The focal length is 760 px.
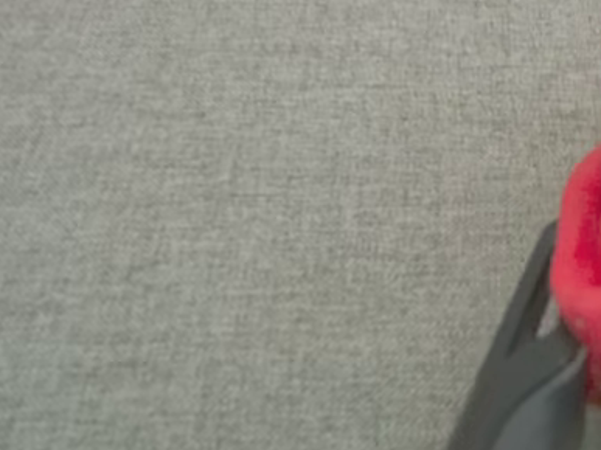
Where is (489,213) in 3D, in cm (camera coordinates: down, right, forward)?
(-0.2, 3.5, 14.5)

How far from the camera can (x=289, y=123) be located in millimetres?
168

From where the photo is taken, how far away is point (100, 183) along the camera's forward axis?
16.8 cm

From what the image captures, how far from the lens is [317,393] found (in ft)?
0.440

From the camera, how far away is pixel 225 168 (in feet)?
0.538

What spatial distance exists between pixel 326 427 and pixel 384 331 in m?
0.019

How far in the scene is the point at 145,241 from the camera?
15.8 cm

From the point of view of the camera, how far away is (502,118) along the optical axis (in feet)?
0.519

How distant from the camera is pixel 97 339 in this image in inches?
5.86

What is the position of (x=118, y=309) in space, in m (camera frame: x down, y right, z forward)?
(0.015, -0.030, 0.151)

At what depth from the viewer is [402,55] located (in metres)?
0.174

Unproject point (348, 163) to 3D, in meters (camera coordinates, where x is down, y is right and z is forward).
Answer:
(-0.012, 0.010, 0.159)

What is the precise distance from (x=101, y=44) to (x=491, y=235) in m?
0.101

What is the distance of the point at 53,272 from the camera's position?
0.158 meters
